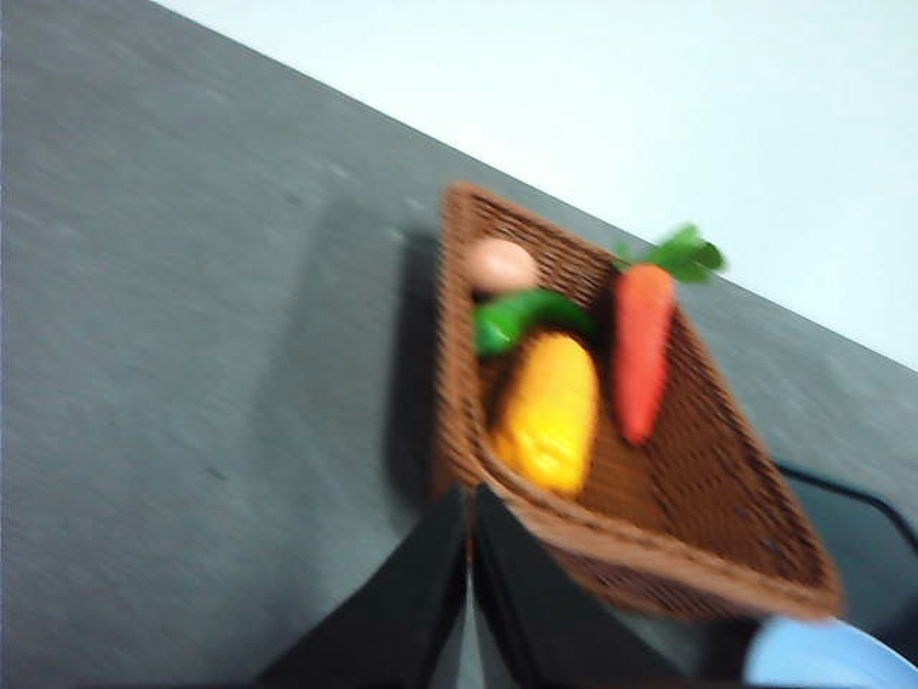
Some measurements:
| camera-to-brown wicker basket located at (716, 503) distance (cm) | 34.7 |
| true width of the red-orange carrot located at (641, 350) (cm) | 3.4 |
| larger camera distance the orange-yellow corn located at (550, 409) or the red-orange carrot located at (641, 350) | red-orange carrot |
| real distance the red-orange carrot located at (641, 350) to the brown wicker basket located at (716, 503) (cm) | 11.4 |
